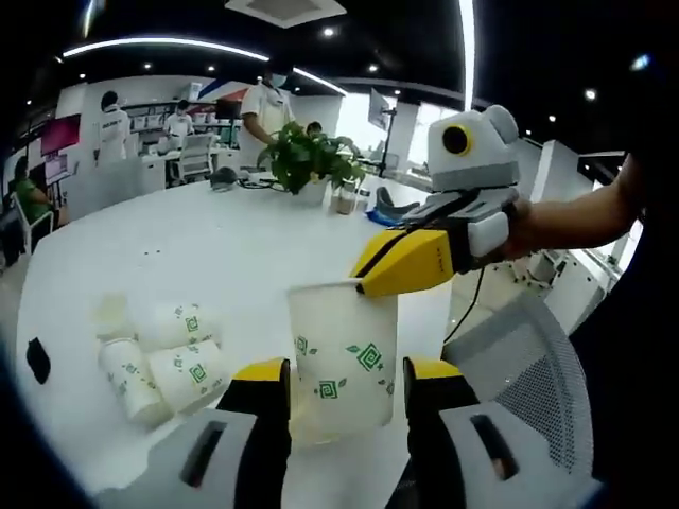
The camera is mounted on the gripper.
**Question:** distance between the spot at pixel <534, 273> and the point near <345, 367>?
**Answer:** Approximately 376.0 cm.

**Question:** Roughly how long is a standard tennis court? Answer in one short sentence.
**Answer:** A standard tennis court is about 23.8 metres long.

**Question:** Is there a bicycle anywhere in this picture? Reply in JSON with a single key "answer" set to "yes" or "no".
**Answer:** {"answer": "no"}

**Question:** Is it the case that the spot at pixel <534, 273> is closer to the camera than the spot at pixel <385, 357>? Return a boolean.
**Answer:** False

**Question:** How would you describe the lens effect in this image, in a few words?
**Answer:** Wide fisheye distortion with dark corners

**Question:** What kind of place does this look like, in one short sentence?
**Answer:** It looks like a modern office or lab with a large white table.

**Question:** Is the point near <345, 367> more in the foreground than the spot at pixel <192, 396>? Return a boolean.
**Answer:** True

